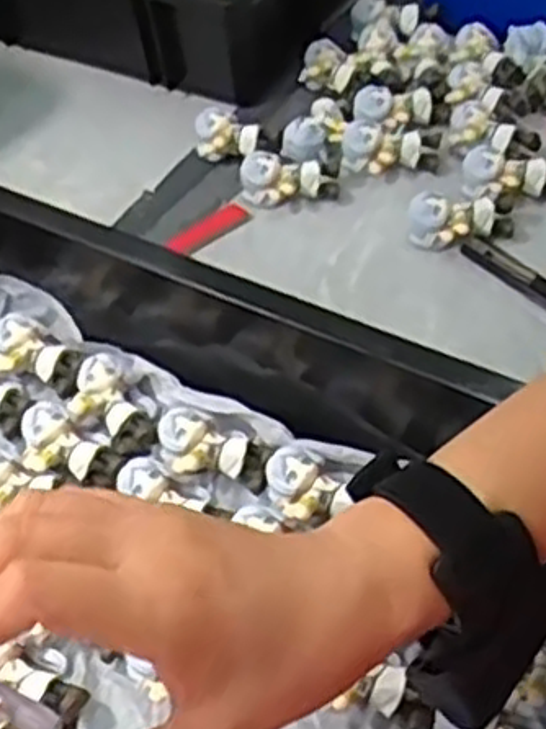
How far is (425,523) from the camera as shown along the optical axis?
31.8 cm

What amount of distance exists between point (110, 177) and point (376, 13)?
7.95 inches

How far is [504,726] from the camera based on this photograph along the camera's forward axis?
1.250ft

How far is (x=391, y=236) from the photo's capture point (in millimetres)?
595

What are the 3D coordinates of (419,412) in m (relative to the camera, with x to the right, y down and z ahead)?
(0.074, 0.025, 0.497)

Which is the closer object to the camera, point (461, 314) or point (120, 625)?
point (120, 625)

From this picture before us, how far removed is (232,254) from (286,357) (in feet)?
0.36

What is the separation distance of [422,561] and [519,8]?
0.43 meters

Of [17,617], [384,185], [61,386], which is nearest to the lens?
[17,617]

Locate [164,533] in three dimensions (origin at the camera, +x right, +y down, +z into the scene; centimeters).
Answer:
(-3.2, 5.0, 28.9)

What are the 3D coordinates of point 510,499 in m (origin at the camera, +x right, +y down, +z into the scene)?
(0.078, 0.045, 0.318)

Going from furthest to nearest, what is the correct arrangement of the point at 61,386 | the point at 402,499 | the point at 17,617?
the point at 61,386
the point at 402,499
the point at 17,617

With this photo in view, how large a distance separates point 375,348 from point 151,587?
198 mm

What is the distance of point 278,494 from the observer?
0.47 meters

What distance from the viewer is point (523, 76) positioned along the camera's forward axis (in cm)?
61.9

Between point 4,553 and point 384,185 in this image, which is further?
point 384,185

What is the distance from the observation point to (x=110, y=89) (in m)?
0.71

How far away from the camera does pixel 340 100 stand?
64.5 cm

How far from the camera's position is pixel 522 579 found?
32.9 cm

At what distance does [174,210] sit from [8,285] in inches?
4.90

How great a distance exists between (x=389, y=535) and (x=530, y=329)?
0.846ft

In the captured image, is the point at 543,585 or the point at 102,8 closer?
the point at 543,585

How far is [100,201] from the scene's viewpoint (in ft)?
2.17
